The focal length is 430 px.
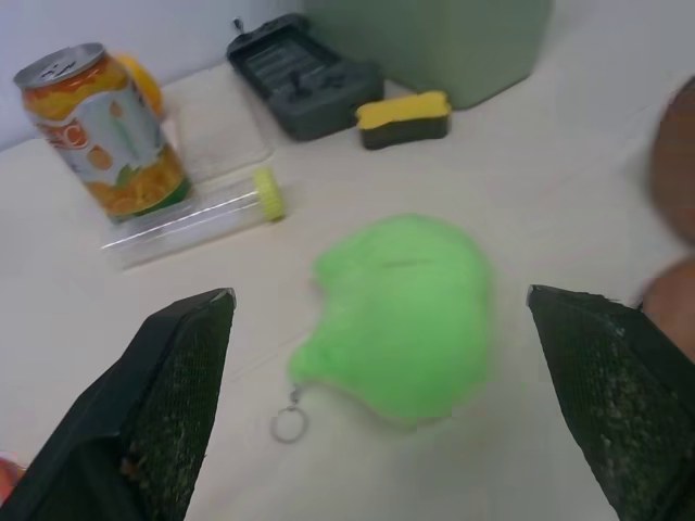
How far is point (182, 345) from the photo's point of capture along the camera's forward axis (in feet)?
0.24

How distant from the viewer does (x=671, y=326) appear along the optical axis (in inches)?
7.09

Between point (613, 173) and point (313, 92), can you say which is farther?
point (313, 92)

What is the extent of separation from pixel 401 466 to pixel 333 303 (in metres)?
0.07

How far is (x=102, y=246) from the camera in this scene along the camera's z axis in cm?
28.9

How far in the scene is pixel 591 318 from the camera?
0.08 m

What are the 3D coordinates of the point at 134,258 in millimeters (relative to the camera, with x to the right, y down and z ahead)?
(-141, -3, 285)

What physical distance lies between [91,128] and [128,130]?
1.9 centimetres

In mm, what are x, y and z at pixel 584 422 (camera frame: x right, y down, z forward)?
(45, 30, 79)

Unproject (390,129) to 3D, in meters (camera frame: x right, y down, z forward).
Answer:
(0.033, -0.101, 0.322)

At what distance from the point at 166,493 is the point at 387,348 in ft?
0.35

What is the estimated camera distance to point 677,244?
0.22m

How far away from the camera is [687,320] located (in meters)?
0.18

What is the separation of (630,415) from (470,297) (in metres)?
0.10

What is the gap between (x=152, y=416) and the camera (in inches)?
2.45

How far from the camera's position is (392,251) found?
0.19 m

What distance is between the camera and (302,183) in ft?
1.05

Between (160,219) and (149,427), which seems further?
(160,219)

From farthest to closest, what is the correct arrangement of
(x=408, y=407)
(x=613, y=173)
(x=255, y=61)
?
(x=255, y=61) > (x=613, y=173) > (x=408, y=407)

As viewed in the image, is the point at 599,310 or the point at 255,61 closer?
the point at 599,310

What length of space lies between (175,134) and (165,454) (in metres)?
0.39

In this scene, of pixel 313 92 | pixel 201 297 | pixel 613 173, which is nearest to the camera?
pixel 201 297
